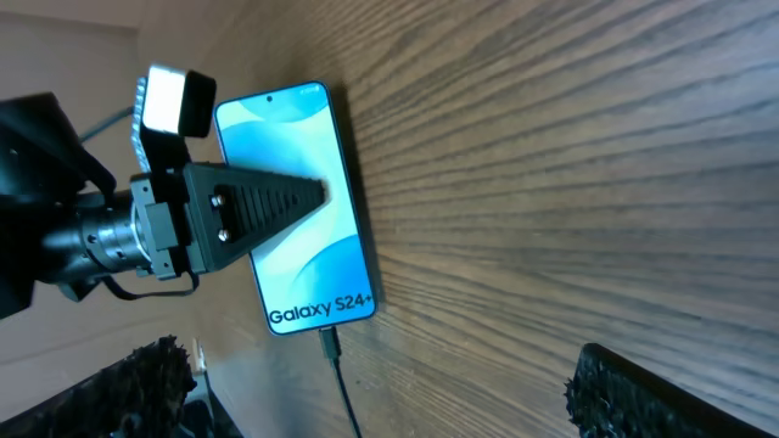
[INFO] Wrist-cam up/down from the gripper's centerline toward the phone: up
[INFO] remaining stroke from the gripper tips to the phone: 17.3 cm
